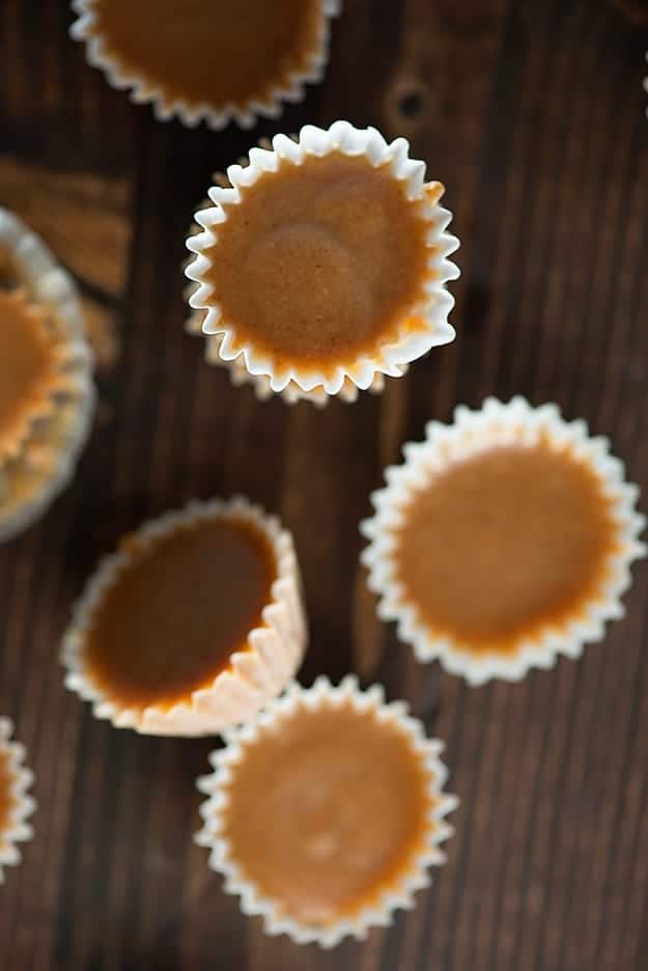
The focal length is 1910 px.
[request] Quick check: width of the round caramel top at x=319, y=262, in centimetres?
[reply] 3.4 cm
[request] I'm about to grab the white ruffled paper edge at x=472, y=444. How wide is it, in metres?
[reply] 0.048 m
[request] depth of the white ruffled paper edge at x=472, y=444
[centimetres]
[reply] 34.6 cm
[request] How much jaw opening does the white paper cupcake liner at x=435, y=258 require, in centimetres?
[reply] 4.0 cm
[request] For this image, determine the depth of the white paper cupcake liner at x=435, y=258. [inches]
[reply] 11.0 in
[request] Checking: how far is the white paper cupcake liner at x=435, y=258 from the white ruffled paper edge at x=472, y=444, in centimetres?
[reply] 7.1 cm
